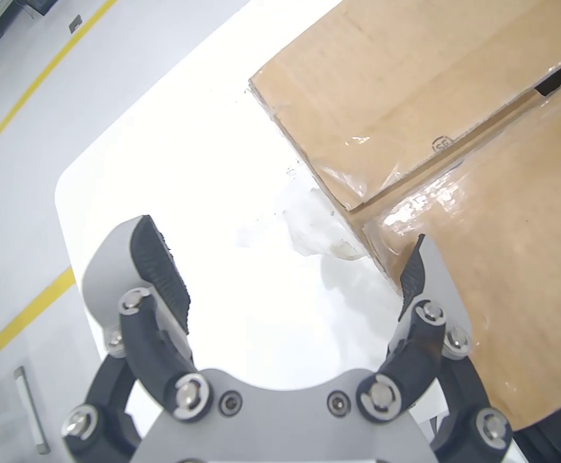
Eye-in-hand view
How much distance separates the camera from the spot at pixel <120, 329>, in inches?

Around 3.3 inches.

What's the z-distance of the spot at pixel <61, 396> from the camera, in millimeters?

Around 1230 millimeters.

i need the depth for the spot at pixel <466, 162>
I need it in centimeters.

It's about 11.9 centimeters away.

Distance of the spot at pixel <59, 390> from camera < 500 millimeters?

no

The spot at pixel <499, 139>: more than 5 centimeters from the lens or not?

yes

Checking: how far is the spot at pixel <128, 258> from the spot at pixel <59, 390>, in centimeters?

175.4 centimeters or so.

